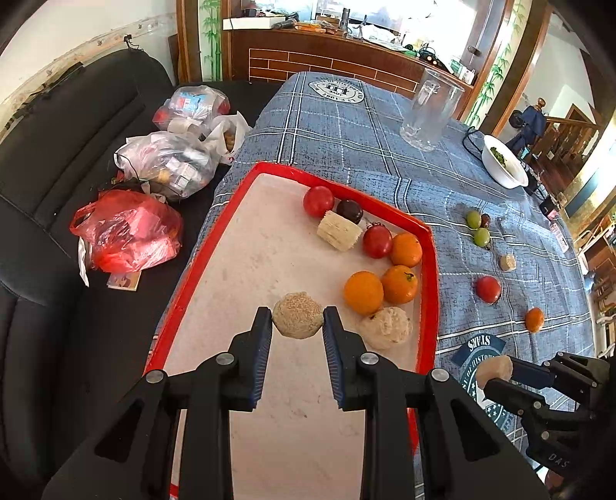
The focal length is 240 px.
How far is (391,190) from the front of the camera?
28.1cm

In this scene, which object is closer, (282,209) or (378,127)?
(282,209)

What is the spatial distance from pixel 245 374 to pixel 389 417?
0.162 ft

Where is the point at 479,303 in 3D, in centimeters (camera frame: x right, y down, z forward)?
(22.3, 6.2, 22.0)

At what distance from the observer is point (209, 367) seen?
7.2 centimetres

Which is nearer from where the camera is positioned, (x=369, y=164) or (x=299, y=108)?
(x=369, y=164)

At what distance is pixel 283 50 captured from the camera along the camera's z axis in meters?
0.76

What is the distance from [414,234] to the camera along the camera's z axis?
0.799 ft

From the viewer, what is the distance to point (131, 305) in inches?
18.77

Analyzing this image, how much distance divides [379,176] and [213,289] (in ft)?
0.75

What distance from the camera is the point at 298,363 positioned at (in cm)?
16.9

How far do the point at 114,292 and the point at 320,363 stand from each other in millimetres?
582

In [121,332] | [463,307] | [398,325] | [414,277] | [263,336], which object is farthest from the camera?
[121,332]

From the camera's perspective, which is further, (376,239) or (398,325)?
(376,239)

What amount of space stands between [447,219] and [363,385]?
0.30m

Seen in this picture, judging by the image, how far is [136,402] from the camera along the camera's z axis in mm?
52

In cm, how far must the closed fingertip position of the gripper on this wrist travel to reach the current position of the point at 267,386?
7.3

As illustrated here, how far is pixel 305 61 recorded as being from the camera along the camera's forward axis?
792mm

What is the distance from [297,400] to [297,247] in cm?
13.2

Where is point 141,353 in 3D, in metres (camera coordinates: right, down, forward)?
(-0.363, 0.237, 0.434)

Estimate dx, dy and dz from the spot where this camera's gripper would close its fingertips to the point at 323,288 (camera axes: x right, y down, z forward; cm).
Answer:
(2.4, -0.4, 7.2)

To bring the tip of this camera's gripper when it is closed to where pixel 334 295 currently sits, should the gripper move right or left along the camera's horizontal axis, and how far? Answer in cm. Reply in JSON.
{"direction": "right", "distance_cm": 3.4}

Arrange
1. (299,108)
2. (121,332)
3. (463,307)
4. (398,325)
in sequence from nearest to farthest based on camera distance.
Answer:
(398,325) < (463,307) < (299,108) < (121,332)

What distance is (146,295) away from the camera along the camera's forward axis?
1.622ft

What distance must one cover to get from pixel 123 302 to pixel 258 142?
0.51 meters

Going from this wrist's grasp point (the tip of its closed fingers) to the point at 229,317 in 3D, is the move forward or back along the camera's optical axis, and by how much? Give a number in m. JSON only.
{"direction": "forward", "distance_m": 0.045}

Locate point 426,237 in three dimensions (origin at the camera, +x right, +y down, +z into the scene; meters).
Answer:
(0.141, -0.017, 0.230)
